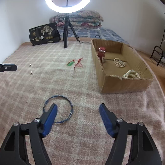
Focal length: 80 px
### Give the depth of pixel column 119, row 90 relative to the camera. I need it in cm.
18.0cm

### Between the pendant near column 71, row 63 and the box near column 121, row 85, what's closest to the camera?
the box

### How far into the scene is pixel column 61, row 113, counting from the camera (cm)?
15.5cm

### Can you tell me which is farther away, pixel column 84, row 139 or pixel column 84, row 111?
pixel column 84, row 111

